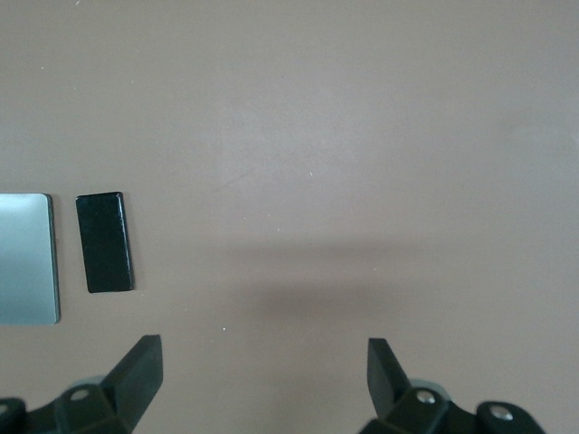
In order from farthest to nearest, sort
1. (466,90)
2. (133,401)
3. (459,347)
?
(459,347)
(466,90)
(133,401)

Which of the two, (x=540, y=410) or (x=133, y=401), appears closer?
(x=133, y=401)

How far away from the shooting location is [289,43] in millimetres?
521

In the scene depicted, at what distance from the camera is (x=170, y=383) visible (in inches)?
22.58

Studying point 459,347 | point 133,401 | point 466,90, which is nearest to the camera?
point 133,401

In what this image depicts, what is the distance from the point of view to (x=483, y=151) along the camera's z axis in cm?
53.1

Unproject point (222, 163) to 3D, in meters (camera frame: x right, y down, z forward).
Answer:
(-0.107, -0.085, 0.539)

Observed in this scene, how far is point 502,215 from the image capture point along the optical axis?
539 millimetres

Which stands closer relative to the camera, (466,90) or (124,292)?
(466,90)

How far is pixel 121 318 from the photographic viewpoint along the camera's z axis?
565 mm

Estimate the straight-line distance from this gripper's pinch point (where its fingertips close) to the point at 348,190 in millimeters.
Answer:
402

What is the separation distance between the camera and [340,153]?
1.755 ft

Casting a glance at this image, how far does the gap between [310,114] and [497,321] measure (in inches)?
17.34

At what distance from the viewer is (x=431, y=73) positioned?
20.53 inches

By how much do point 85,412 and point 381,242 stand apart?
490mm

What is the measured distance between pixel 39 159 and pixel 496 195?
0.71 m

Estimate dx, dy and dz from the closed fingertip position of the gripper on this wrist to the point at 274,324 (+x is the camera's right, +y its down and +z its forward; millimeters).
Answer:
(-17, 110, 397)

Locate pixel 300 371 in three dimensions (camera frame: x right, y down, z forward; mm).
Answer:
(15, 249, 568)

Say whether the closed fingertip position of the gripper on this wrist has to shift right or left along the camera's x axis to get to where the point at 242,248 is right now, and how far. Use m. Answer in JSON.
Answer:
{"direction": "left", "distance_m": 0.067}

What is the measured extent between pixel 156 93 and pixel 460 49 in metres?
0.46

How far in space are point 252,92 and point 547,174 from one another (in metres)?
0.47

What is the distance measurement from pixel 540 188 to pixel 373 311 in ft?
1.05

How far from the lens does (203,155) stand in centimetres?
53.9

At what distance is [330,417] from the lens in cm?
57.4

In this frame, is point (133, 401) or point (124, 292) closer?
point (133, 401)

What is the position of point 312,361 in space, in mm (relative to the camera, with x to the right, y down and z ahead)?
(34, 232, 566)

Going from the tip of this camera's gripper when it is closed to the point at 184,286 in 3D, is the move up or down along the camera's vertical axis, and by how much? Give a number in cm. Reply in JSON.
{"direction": "down", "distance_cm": 4.9}
